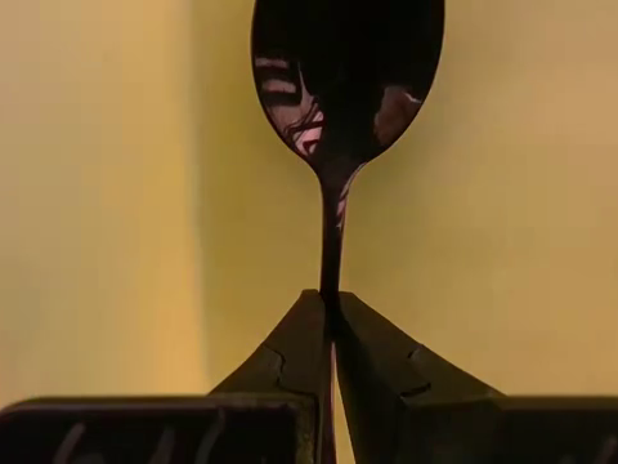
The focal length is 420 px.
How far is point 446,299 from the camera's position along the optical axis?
4.64 inches

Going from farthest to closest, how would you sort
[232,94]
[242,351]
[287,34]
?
[242,351]
[232,94]
[287,34]

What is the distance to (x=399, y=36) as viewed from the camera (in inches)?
3.16

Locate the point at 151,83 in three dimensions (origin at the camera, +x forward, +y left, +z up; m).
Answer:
(0.108, 0.041, 0.039)

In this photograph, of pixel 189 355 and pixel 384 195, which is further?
pixel 189 355

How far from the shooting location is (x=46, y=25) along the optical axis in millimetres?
105

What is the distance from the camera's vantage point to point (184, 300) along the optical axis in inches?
5.04

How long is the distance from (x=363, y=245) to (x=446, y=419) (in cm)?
7.1

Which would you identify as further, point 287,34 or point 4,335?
point 4,335

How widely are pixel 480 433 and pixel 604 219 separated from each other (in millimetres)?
92

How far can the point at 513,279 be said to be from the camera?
0.376ft

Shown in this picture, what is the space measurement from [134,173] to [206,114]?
0.092ft

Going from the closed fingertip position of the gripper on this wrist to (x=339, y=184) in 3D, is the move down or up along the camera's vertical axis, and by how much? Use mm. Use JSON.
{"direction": "up", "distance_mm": 30}

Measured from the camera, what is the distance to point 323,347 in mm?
74

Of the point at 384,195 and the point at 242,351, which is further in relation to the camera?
the point at 242,351

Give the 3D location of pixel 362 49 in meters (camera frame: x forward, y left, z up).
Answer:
(0.081, -0.010, 0.035)

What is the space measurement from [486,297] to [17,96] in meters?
0.142

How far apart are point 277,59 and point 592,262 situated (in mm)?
95

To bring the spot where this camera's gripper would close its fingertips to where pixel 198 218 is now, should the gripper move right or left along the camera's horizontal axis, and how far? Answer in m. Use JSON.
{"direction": "left", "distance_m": 0.037}

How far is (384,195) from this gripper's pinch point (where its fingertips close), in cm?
3.3

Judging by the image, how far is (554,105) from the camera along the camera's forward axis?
10.0cm

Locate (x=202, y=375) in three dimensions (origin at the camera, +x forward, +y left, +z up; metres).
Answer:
(0.137, 0.035, -0.048)

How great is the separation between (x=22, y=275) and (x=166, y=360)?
0.055 meters

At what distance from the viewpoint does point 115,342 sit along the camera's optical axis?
13.6 centimetres

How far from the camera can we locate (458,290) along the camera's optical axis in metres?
0.117

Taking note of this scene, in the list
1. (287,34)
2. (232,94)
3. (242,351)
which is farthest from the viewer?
(242,351)

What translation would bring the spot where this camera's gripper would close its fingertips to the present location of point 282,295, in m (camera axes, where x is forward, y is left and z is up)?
(0.013, 0.013, 0.001)
